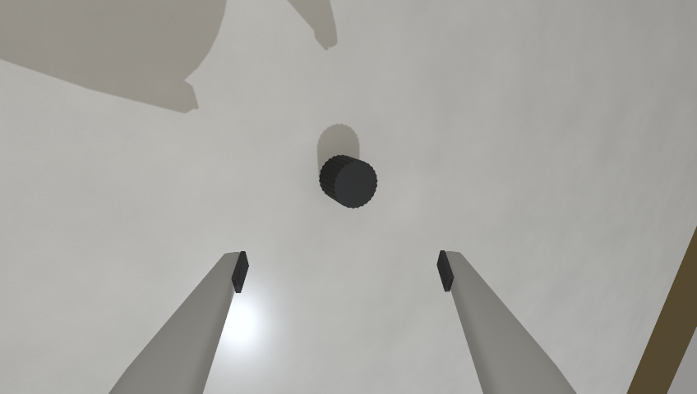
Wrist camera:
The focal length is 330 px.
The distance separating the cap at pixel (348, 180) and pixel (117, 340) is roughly 16 centimeters.
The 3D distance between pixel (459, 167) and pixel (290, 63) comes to 16 centimeters.
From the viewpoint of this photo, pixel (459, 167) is 27 centimeters away.
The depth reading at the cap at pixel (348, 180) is 20 centimeters.
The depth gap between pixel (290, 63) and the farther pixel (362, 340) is 8 centimeters.
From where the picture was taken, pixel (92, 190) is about 16 centimeters away.
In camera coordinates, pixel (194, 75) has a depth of 17 centimeters.
